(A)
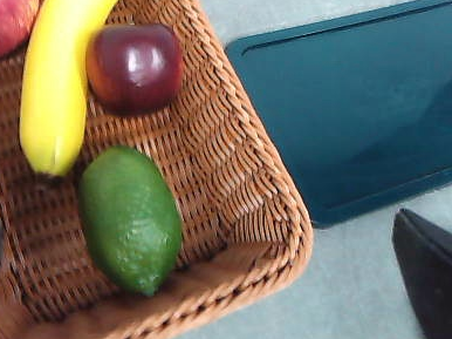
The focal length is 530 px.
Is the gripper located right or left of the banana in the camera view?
Right
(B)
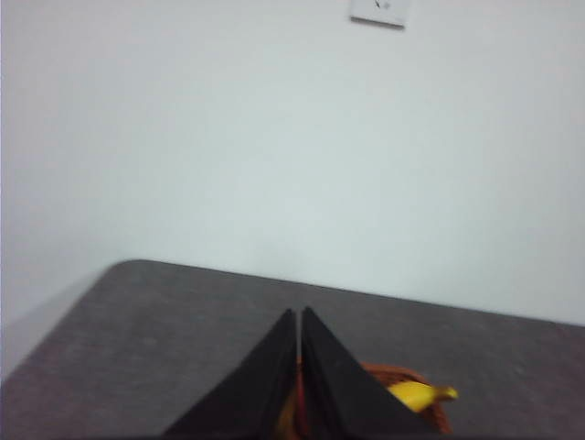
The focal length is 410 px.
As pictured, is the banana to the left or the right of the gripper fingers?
Right
